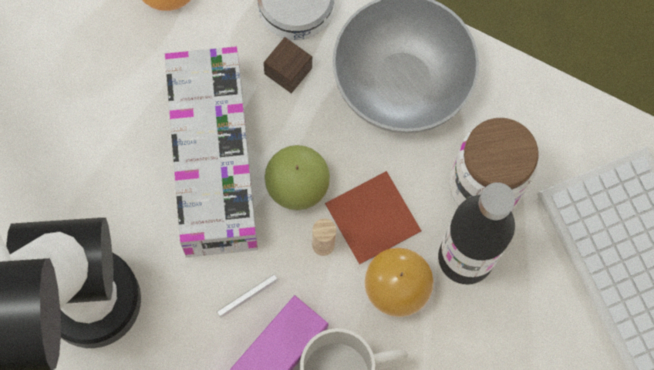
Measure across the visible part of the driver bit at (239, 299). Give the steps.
Actual span ≈ 7.2 cm
Edges: (218, 314), (276, 276)
Span in the image = √((276 − 218)² + (314 − 276)²) = 69 px
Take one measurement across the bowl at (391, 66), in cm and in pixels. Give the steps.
Actual span ≈ 15.4 cm
Edges: (333, 66), (478, 66)
Span in the image = 478 − 333 = 145 px
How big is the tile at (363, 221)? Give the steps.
Actual span ≈ 7.5 cm
Edges: (342, 234), (403, 200)
Span in the image = √((403 − 342)² + (234 − 200)²) = 70 px
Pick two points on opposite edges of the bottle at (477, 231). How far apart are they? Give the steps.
Actual span ≈ 5.7 cm
Edges: (452, 219), (506, 246)
Span in the image = √((506 − 452)² + (246 − 219)²) = 60 px
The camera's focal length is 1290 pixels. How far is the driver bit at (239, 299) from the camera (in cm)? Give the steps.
Distance = focal length × actual span / span in the image = 1290 × 7.2 / 69 = 134.6 cm
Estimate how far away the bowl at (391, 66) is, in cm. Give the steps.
Distance = focal length × actual span / span in the image = 1290 × 15.4 / 145 = 137.0 cm
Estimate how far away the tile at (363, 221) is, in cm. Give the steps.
Distance = focal length × actual span / span in the image = 1290 × 7.5 / 70 = 138.2 cm
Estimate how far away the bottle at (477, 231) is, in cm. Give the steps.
Distance = focal length × actual span / span in the image = 1290 × 5.7 / 60 = 122.5 cm
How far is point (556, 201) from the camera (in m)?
1.370
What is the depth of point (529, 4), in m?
2.262
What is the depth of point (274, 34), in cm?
143.5
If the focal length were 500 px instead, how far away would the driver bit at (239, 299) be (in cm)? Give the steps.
Distance = focal length × actual span / span in the image = 500 × 7.2 / 69 = 52.2 cm
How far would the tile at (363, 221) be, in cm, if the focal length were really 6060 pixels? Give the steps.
Distance = focal length × actual span / span in the image = 6060 × 7.5 / 70 = 649.3 cm
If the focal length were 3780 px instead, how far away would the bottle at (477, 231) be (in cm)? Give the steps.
Distance = focal length × actual span / span in the image = 3780 × 5.7 / 60 = 359.1 cm
